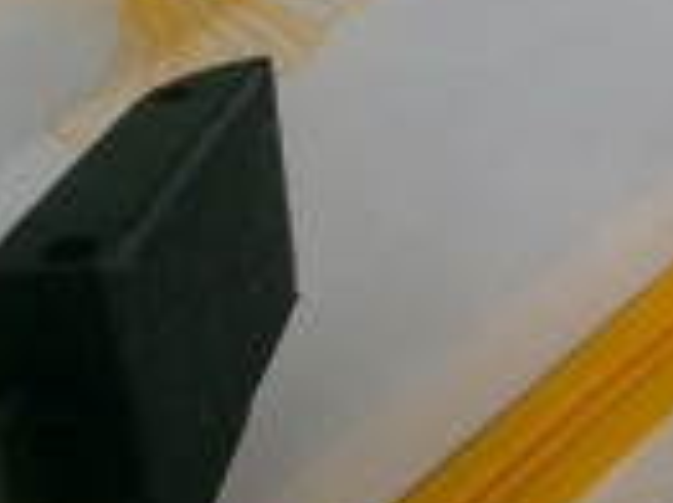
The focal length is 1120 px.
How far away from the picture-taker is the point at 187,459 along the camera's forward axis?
0.273 ft

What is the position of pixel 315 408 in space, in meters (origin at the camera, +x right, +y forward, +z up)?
(-0.002, 0.125, -0.017)

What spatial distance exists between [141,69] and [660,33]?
0.222 ft

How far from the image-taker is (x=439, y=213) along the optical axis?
135 millimetres

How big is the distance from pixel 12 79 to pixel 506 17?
0.204 feet

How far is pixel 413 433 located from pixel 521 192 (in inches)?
1.29

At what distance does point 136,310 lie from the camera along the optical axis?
0.08m

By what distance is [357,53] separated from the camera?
0.14 metres

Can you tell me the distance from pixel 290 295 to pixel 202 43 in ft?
0.17

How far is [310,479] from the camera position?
12.2cm

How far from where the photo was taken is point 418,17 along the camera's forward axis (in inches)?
5.78

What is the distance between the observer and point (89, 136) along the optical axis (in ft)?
0.46

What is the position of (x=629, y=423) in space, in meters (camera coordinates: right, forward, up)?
(0.033, 0.123, -0.019)

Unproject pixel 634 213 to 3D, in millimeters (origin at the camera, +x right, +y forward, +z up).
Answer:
(37, 134, 5)

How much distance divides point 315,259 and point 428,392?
0.068 feet

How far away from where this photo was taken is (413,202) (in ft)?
0.44

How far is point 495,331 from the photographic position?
12.8cm

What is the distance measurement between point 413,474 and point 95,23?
0.07 meters
